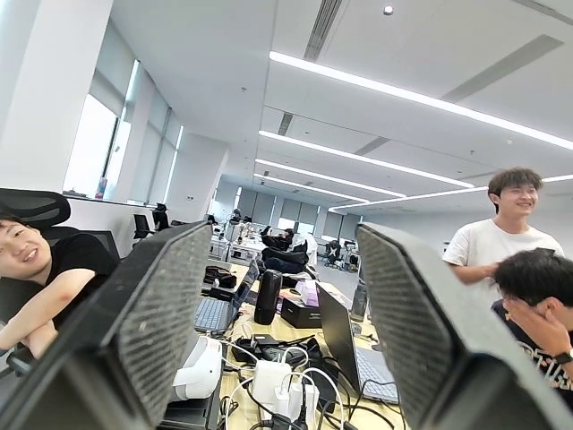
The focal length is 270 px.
farther object (the point at (504, 293) | the point at (53, 244)) = point at (53, 244)
extra camera distance the point at (362, 408) compared to the point at (173, 252) (millimetres) = 597
viewer distance to the point at (19, 49) (millimetres) = 1076
est. distance the point at (19, 49) to the point at (173, 252) (millimetres) = 1635
the point at (419, 410) distance from viewpoint (millimetres) = 62
lens-to-point at (431, 35) distance (millimetres) = 1938
true distance the point at (53, 244) to the point at (419, 410) (millimetres) = 1239
Euclidean distance the point at (431, 35) to the point at (362, 408) (millimetres) = 2365
